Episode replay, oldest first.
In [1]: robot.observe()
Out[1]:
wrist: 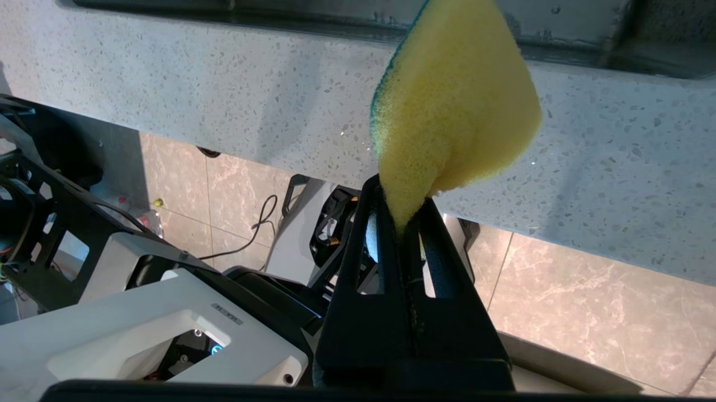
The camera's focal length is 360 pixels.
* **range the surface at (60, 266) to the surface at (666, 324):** 140.4 cm
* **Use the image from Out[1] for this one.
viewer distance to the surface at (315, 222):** 108.8 cm
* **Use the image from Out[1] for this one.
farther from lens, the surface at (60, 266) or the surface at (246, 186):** the surface at (246, 186)
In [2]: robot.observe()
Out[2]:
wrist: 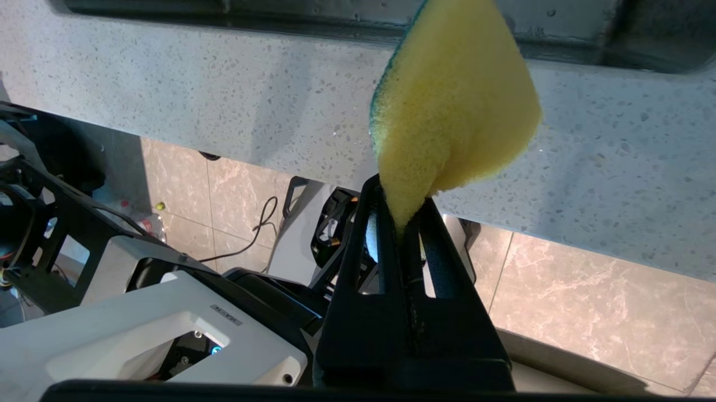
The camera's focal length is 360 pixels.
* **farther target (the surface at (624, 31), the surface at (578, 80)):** the surface at (624, 31)
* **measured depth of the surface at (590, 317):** 109.8 cm
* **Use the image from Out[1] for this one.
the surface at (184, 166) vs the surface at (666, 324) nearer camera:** the surface at (666, 324)
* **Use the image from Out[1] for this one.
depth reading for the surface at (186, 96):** 30.3 cm
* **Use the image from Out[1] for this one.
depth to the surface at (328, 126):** 25.8 cm
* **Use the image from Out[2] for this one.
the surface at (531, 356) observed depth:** 121.8 cm
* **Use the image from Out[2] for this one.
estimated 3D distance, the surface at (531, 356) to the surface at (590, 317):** 24.3 cm
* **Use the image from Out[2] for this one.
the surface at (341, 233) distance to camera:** 110.0 cm
